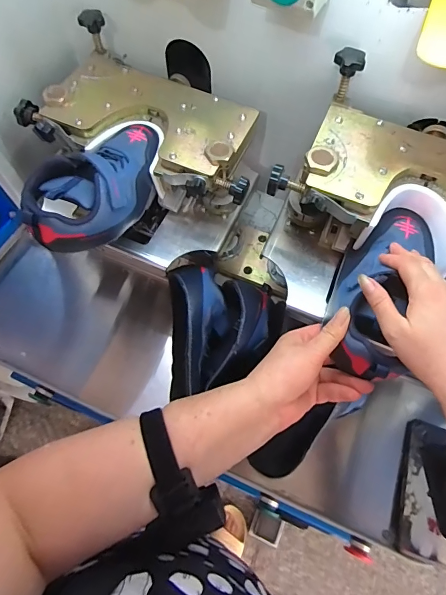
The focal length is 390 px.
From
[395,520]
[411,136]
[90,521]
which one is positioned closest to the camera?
[90,521]

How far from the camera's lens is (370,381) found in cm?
39.7

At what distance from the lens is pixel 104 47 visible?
569 mm

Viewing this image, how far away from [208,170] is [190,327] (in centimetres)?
20.3

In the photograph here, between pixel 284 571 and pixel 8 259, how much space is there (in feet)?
3.67

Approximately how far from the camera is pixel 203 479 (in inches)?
14.53

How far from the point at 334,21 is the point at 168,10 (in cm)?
22.9

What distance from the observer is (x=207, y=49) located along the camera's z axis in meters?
0.52

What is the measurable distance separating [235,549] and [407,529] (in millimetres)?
830

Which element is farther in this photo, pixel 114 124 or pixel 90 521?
pixel 114 124

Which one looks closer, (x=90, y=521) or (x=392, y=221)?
(x=90, y=521)

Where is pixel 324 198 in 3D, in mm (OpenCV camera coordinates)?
(114, -112, 414)

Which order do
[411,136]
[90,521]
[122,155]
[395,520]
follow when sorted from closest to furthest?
[90,521] < [411,136] < [122,155] < [395,520]

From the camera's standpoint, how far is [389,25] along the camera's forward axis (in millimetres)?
387

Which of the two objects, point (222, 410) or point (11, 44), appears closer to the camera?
point (222, 410)

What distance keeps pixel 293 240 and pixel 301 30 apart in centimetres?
26.5

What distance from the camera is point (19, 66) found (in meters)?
0.55

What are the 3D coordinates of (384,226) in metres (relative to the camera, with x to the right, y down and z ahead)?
(0.201, -0.090, 0.459)

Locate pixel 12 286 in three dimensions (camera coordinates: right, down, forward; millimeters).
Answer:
(-396, -29, 776)

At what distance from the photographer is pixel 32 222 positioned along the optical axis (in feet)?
1.38

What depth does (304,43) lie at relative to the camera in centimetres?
45.3

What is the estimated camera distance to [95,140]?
0.52m

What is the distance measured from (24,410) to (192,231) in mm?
1179
